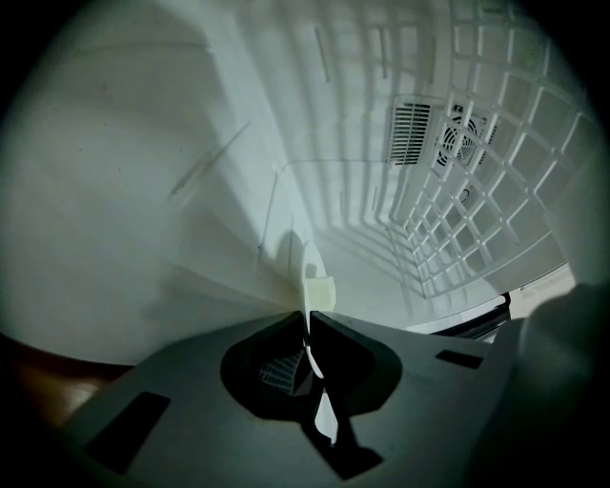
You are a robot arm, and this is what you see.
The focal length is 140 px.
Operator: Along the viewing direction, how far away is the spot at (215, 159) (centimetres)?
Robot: around 6.5 cm
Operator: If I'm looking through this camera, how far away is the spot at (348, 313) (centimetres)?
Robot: around 21.4 cm
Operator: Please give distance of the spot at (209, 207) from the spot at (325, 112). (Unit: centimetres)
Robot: around 15.1 cm
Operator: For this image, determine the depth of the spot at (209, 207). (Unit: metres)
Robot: around 0.062 m
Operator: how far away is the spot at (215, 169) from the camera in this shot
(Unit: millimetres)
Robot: around 65 mm
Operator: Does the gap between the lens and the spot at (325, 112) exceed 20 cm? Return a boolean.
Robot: false
